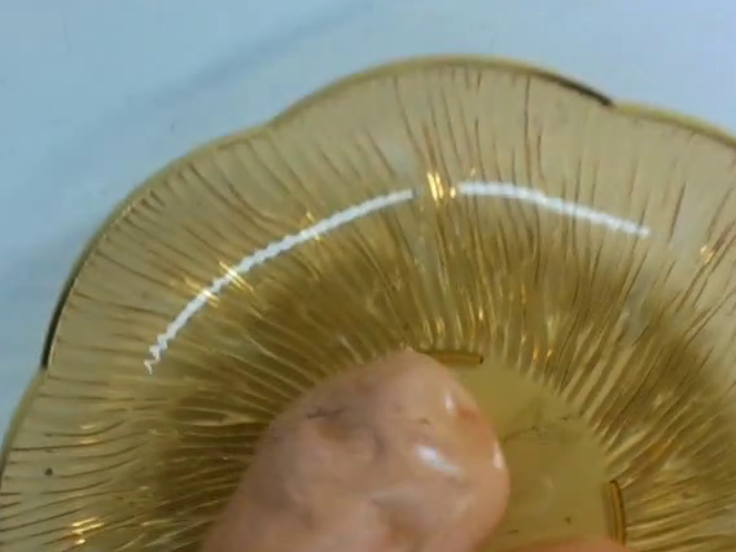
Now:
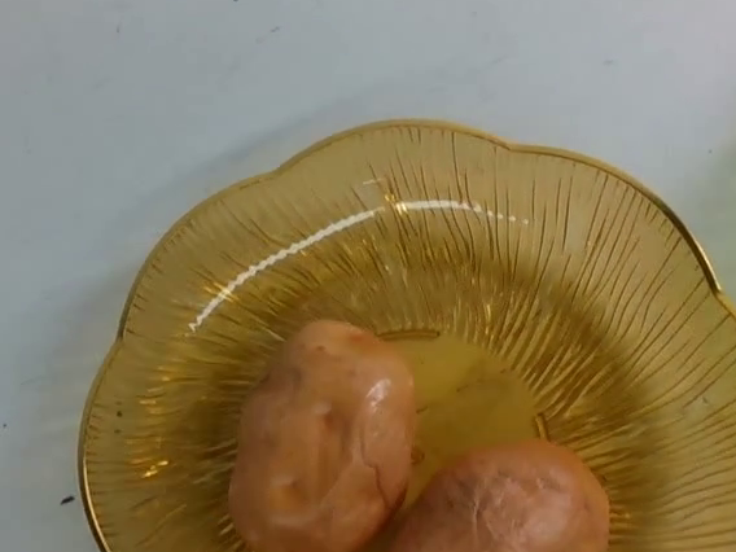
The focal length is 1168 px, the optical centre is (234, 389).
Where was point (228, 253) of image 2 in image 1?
[198, 239]
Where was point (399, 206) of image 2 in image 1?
[442, 180]
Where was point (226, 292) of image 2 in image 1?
[202, 294]
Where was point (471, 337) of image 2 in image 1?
[525, 366]
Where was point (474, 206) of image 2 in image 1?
[548, 187]
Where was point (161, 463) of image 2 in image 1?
[99, 524]
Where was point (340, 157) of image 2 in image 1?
[361, 108]
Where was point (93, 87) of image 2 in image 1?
out of view
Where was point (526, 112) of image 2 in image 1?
[625, 34]
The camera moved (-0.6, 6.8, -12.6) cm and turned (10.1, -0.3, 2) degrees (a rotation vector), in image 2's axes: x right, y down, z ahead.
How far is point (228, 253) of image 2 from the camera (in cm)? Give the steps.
Same point in image 1: (198, 239)
Lens distortion: small
Without the rotation = (198, 239) rotated by (-10.1, 0.3, -2) degrees = (203, 447)
Shift in y = 447 − 253 = 194 px
Pixels from centre = 447 − 389 = 58 px
Depth = (focal length × move down − pixels from centre × move ahead) / shift = (1168 × 6.8 − 58 × (-12.6)) / 194 = (7942.4 − (-730.8)) / 194 = 8673.2 / 194 = 44.7 cm
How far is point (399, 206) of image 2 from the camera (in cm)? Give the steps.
Same point in image 1: (442, 180)
Lens distortion: small
Without the rotation = (442, 180) rotated by (-10.1, 0.3, -2) degrees = (441, 381)
Shift in y = 381 − 206 = 175 px
Pixels from centre = 381 − 389 = -8 px
Depth = (focal length × move down − pixels from centre × move ahead) / shift = (1168 × 6.8 − (-8) × (-12.6)) / 175 = (7942.4 − 100.8) / 175 = 7841.6 / 175 = 44.8 cm
